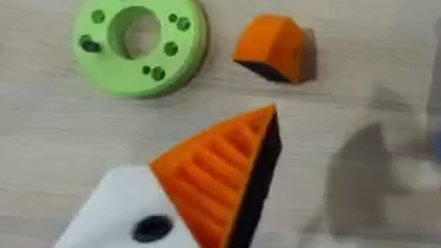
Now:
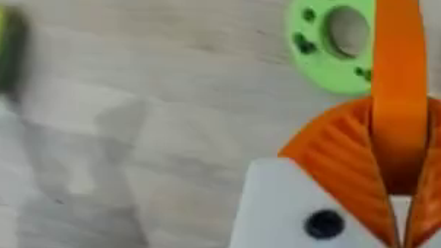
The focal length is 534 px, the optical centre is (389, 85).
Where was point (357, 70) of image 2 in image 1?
[144, 69]
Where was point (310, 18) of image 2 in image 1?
[99, 19]
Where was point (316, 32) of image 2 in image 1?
[104, 33]
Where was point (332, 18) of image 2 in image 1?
[125, 23]
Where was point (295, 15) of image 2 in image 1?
[84, 18]
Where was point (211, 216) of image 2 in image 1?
out of view
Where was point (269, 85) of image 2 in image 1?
[48, 99]
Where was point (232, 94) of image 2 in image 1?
[3, 112]
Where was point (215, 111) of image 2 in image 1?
out of view
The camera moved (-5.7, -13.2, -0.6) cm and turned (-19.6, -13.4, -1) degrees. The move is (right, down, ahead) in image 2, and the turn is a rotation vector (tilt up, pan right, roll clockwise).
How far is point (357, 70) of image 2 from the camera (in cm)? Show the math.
Same point in image 1: (144, 69)
Lens distortion: small
Without the rotation = (144, 69) rotated by (19.6, 13.4, 1) degrees = (274, -119)
Shift in y = -119 − 70 = -189 px
Pixels from centre = -119 − 85 = -204 px
Depth = (focal length × move down − pixels from centre × move ahead) / shift = (534 × (-13.2) − (-204) × (-0.6)) / (-189) = (-7048.8 − 122.4) / (-189) = -7171.2 / (-189) = 37.9 cm
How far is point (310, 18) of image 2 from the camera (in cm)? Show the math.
Same point in image 1: (99, 19)
Lens distortion: small
Without the rotation = (99, 19) rotated by (19.6, 13.4, 1) degrees = (228, -171)
Shift in y = -171 − 18 = -189 px
Pixels from centre = -171 − 85 = -256 px
Depth = (focal length × move down − pixels from centre × move ahead) / shift = (534 × (-13.2) − (-256) × (-0.6)) / (-189) = (-7048.8 − 153.6) / (-189) = -7202.4 / (-189) = 38.1 cm
